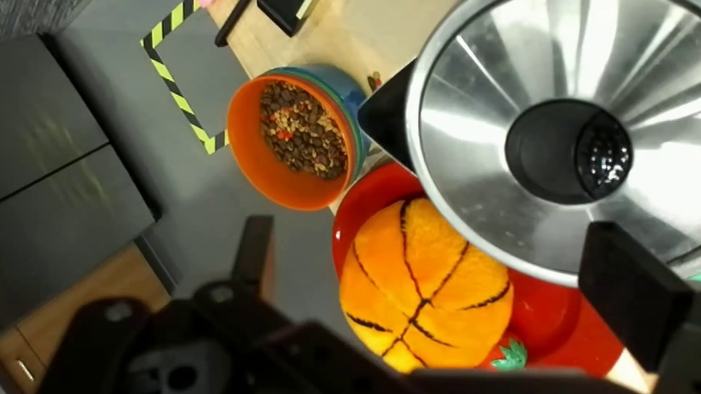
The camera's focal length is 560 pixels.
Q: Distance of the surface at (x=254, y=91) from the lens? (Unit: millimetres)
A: approximately 464 millimetres
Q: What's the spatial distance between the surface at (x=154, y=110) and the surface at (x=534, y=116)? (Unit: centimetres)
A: approximately 214.5 centimetres
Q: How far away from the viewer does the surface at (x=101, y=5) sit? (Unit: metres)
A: approximately 1.992 metres
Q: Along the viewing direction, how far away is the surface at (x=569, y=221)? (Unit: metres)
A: approximately 0.197 metres
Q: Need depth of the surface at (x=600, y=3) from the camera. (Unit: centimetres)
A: approximately 16.2 centimetres
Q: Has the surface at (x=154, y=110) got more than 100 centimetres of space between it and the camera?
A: yes
